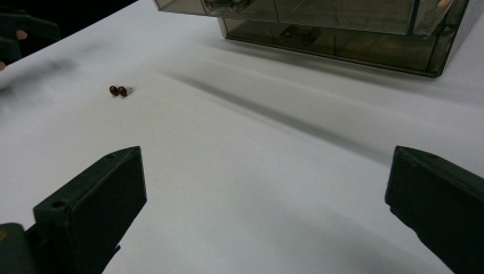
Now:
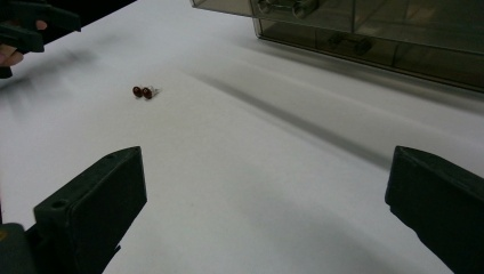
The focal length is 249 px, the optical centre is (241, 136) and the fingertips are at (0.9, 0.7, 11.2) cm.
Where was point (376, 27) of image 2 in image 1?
[305, 17]
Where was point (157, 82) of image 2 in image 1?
[132, 82]
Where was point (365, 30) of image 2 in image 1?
[293, 19]
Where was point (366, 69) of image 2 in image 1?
[315, 58]
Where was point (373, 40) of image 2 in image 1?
[317, 33]
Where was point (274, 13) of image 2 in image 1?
[217, 9]
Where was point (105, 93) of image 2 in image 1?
[84, 94]
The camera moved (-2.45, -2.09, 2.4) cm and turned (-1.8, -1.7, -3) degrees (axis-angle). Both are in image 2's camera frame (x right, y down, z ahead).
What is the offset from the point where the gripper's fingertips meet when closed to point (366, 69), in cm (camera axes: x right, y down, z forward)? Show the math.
In image 1: (315, 58)
Lens distortion: small
Corrected for the turn = (315, 58) rotated by (1.8, 1.7, 3) degrees = (328, 53)
Shift in x = 328 − 366 = -38 px
Pixels from centre = 328 − 241 = 87 px
Depth = (focal length × move right − pixels from centre × move ahead) ÷ shift = (249 × (-2.45) − 87 × 2.4) ÷ (-38) = (-610.05 − 208.8) ÷ (-38) = -818.85 ÷ (-38) = 21.5 cm
Right of the camera ≈ 10.9 cm
Down from the camera ≈ -5.9 cm
From the fingertips = (right, down, depth) − fingertips = (10.9, -5.9, 21.5) − (0.9, 0.7, 11.2) = (10.0, -6.6, 10.3) cm
Between the fingers? no
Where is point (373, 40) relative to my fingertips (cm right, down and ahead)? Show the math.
In image 1: (317, 33)
Lens distortion: small
Corrected for the turn = (317, 33) rotated by (1.8, 1.7, 3) degrees = (332, 27)
Shift in x = 332 − 373 = -41 px
Pixels from centre = 332 − 241 = 91 px
Depth = (focal length × move right − pixels from centre × move ahead) ÷ shift = (249 × (-2.45) − 91 × 2.4) ÷ (-41) = (-610.05 − 218.4) ÷ (-41) = -828.45 ÷ (-41) = 20.2 cm
Right of the camera = (x − centre x) × depth ÷ focal length = (373 − 241) × 20.2 ÷ 249 = 10.7 cm
Down from the camera = (y − centre y) × depth ÷ focal length = (40 − 136) × 20.2 ÷ 249 = -7.8 cm
From the fingertips = (right, down, depth) − fingertips = (10.7, -7.8, 20.2) − (0.9, 0.7, 11.2) = (9.8, -8.5, 9.0) cm
Between the fingers? no
